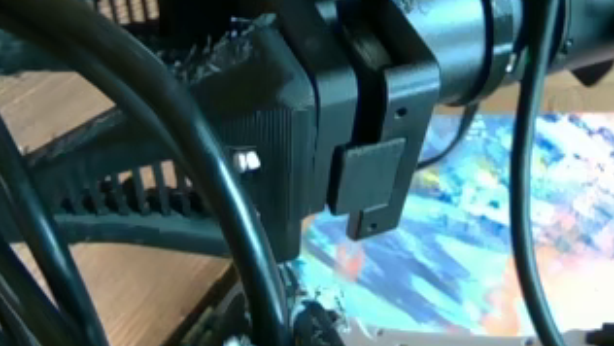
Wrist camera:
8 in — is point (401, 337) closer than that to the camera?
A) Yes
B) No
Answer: B
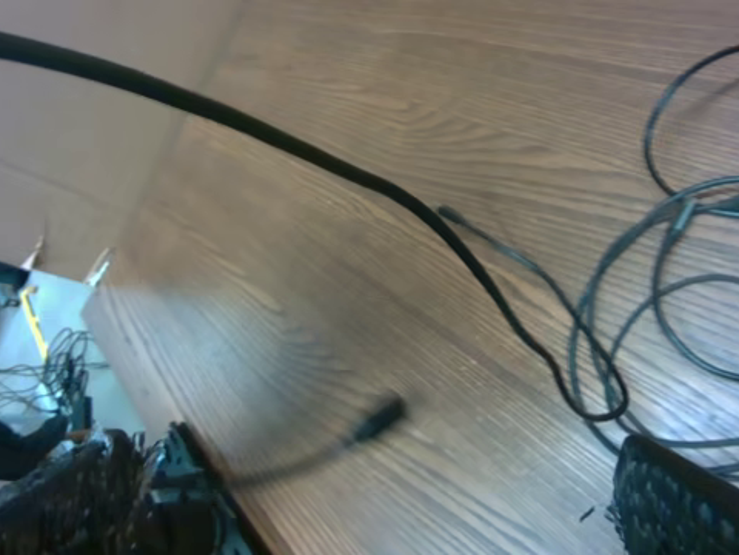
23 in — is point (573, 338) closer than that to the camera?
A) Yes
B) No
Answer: A
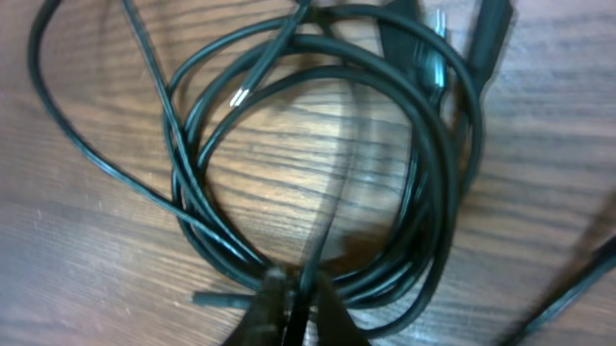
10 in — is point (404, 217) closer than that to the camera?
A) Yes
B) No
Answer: A
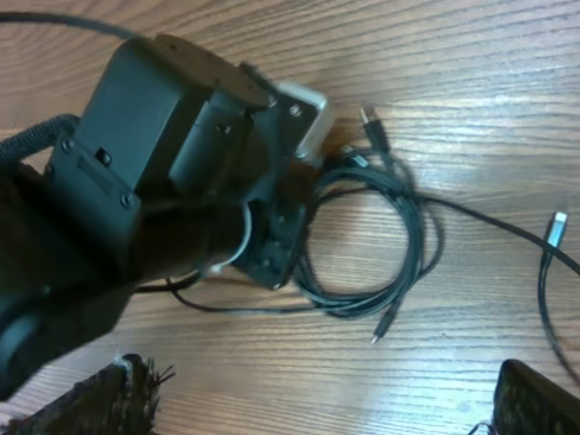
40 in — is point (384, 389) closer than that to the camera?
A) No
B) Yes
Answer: B
